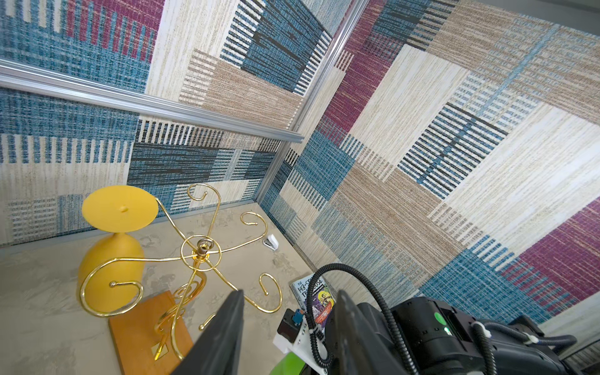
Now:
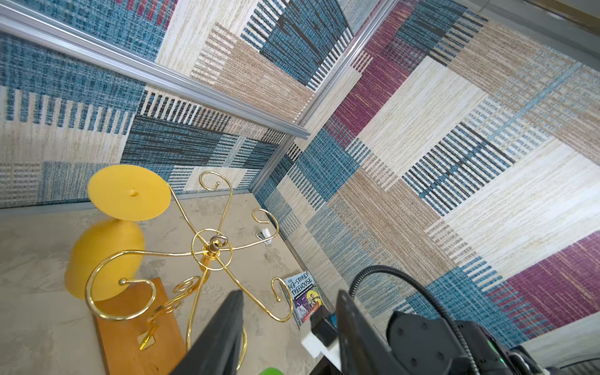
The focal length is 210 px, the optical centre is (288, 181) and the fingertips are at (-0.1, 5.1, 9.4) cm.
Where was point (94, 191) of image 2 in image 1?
[88, 211]
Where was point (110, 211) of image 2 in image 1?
[103, 226]
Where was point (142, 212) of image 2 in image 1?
[132, 224]
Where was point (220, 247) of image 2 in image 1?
[208, 249]
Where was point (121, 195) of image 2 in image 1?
[113, 212]
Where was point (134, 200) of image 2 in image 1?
[125, 214]
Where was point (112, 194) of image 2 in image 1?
[105, 212]
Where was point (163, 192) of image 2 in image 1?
[151, 205]
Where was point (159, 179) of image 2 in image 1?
[147, 194]
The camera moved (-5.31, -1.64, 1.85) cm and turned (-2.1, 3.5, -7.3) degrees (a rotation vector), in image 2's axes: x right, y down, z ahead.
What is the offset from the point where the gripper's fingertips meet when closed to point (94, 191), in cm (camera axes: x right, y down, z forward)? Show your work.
Same point in image 1: (88, 211)
Lens distortion: small
Corrected for the turn = (88, 211) rotated by (2.1, -3.5, 7.3) degrees = (61, 177)
Parallax in x = 61 - 94 = -33 px
Pixels from centre = 61 - 288 = -227 px
Depth = (focal length × move right - pixels from centre × move ahead) / parallax = (210 × (-5.31) - (-227) × 1.85) / (-33) = (-1115.1 - (-419.95)) / (-33) = -695.15 / (-33) = 21.1 cm
Right of the camera = (x - centre x) × depth / focal length = (94 - 288) × 21.1 / 210 = -19.5 cm
Down from the camera = (y - centre y) × depth / focal length = (191 - 181) × 21.1 / 210 = 1.0 cm
From the fingertips = (right, down, depth) - fingertips = (-19.5, 1.0, 21.1) - (-0.1, 5.1, 9.4) = (-19.4, -4.1, 11.7) cm
Would the fingertips close on that exact spot? no
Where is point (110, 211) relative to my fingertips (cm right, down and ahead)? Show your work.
Same point in image 1: (103, 226)
Lens distortion: small
Corrected for the turn = (103, 226) rotated by (2.1, -3.5, 7.3) degrees = (76, 195)
Parallax in x = 76 - 110 = -34 px
Pixels from centre = 76 - 288 = -212 px
Depth = (focal length × move right - pixels from centre × move ahead) / parallax = (210 × (-5.31) - (-212) × 1.85) / (-34) = (-1115.1 - (-392.2)) / (-34) = -722.9 / (-34) = 21.3 cm
Right of the camera ≈ -17.9 cm
Down from the camera ≈ 2.9 cm
From the fingertips = (right, down, depth) - fingertips = (-17.9, 2.9, 21.3) - (-0.1, 5.1, 9.4) = (-17.8, -2.2, 11.9) cm
Would the fingertips close on that exact spot? no
